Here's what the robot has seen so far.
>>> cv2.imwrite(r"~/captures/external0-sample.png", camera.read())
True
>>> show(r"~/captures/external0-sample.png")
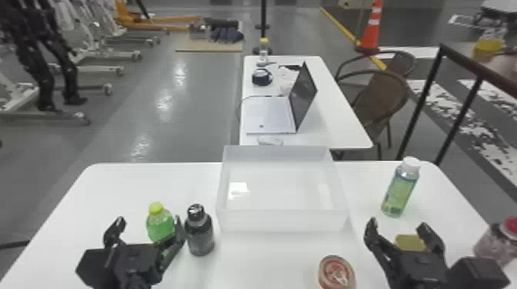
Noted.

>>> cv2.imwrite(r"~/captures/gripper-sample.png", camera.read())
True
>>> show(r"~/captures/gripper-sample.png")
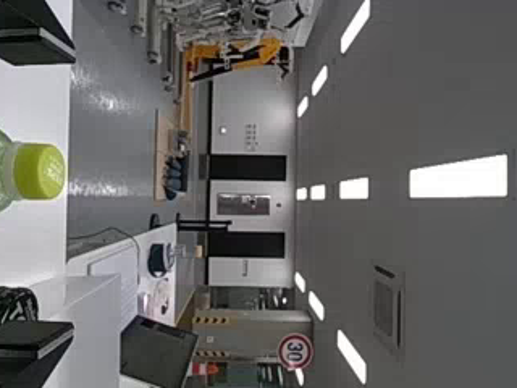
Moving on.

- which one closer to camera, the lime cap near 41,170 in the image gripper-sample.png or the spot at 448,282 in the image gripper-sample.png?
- The lime cap near 41,170 in the image gripper-sample.png
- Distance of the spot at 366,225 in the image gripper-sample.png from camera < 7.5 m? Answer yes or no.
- Yes
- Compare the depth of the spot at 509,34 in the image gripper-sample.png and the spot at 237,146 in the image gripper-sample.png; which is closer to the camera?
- The spot at 509,34 in the image gripper-sample.png
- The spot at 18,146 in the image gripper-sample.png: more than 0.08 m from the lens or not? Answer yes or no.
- Yes
